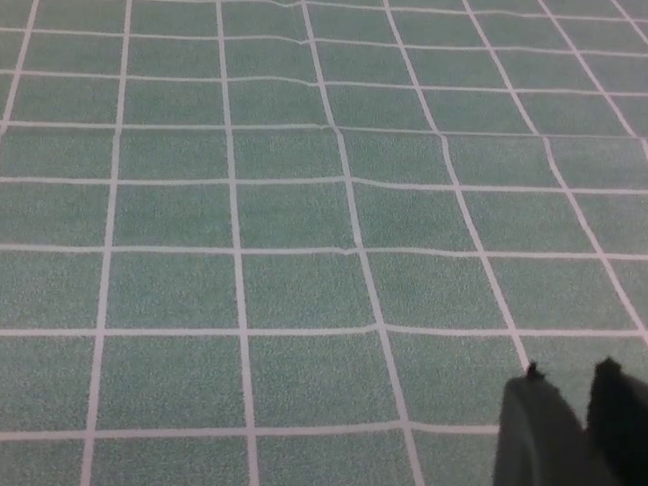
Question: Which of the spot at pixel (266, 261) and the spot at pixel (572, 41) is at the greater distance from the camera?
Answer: The spot at pixel (572, 41)

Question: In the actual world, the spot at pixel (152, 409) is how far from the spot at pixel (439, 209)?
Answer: Approximately 14.7 cm

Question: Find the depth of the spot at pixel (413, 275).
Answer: Approximately 30.1 cm

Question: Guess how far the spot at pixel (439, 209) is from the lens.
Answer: Approximately 33.1 cm

